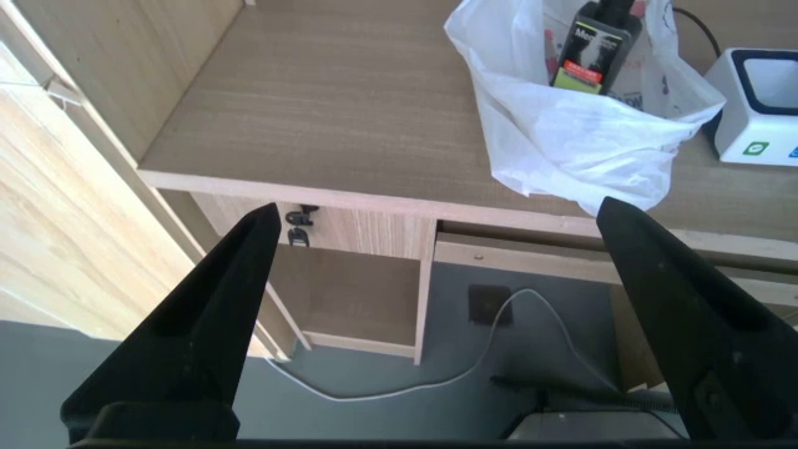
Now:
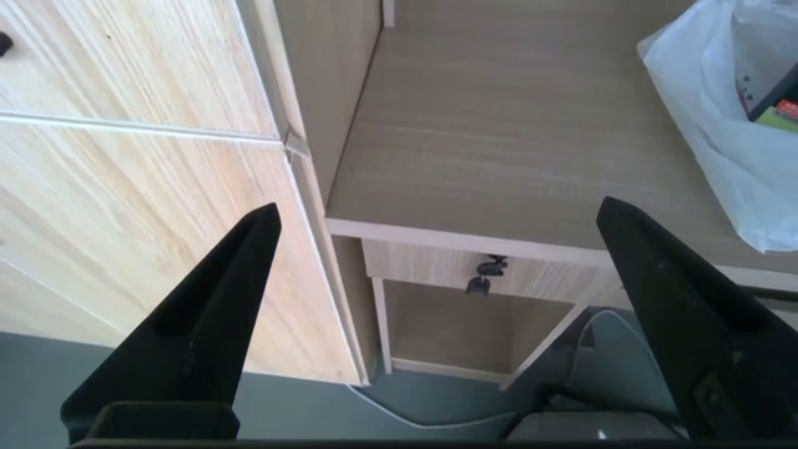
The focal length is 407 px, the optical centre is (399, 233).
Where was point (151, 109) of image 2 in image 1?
out of view
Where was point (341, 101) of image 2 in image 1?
[157, 65]
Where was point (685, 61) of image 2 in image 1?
[492, 28]
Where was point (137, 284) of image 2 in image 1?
[15, 247]
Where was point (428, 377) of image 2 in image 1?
[346, 352]
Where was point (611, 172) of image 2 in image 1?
[413, 129]
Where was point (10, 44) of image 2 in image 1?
out of view
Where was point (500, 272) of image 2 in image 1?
[309, 222]
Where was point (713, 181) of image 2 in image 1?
[486, 131]
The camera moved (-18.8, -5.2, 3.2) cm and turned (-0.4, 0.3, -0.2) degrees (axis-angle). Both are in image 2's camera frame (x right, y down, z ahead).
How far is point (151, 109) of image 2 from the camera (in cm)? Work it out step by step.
In image 1: out of view, so can't triangulate
Depth ~ 25.1 cm
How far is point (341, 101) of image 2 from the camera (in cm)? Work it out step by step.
In image 1: (157, 65)
Lens distortion: small
Corrected for the turn = (157, 65) rotated by (0.4, -0.3, 0.2) degrees = (154, 60)
Shift in x = 154 - 341 = -187 px
Pixels from centre = 154 - 399 = -245 px
Depth = (focal length * move right - pixels from centre * move ahead) / shift = (407 * (-18.8) - (-245) * 3.2) / (-187) = (-7651.6 - (-784)) / (-187) = -6867.6 / (-187) = 36.7 cm
